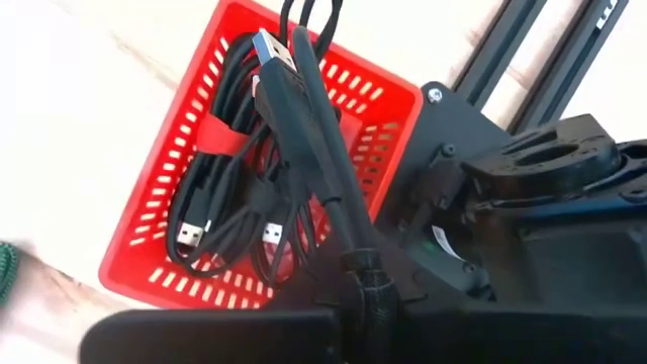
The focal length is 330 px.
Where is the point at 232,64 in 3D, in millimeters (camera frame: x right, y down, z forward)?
(-44, -59, 161)

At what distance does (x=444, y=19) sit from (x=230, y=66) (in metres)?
0.164

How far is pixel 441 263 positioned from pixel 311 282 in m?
0.173

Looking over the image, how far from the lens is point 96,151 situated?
20.2 centimetres

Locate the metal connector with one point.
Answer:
(265,45)

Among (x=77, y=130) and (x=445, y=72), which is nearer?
(x=77, y=130)

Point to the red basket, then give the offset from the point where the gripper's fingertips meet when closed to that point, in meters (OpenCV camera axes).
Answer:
[183,273], offset (-0.086, 0.030, 0.070)

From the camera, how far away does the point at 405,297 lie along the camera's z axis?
63 mm

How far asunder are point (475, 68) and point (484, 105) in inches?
1.27

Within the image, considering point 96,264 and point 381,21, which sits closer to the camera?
point 96,264

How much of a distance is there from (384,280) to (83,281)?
21.5 cm

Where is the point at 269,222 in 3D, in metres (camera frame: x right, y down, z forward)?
(-0.029, 0.021, 0.186)

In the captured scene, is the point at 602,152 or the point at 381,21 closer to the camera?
the point at 602,152

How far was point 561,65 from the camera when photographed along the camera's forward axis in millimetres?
230

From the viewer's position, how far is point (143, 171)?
154mm

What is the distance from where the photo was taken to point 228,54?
0.161 metres

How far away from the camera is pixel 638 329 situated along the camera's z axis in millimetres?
35

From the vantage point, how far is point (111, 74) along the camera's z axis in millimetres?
201

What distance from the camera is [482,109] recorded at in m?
0.242
